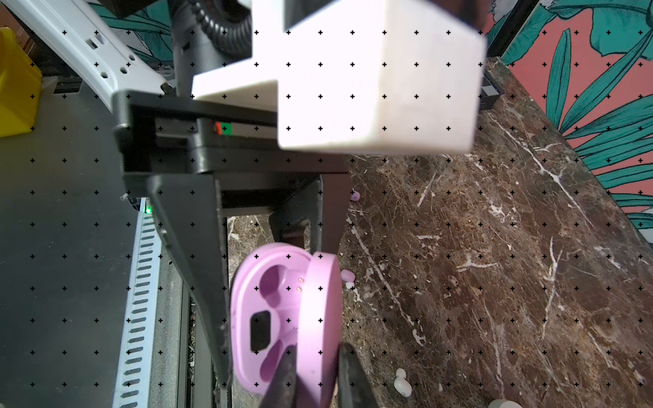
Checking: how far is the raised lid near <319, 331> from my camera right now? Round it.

3 in, roughly.

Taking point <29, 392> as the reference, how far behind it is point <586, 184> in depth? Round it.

By about 10 in.

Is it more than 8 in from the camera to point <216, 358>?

nope

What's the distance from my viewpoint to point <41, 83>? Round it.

19 in.

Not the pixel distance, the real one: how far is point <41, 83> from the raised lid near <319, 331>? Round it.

Somewhere around 29 in.

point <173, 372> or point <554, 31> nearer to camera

point <173, 372>

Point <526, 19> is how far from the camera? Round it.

It's about 26 in away.

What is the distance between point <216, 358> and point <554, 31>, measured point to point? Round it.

About 34 in apart.

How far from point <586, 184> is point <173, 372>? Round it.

Approximately 30 in.

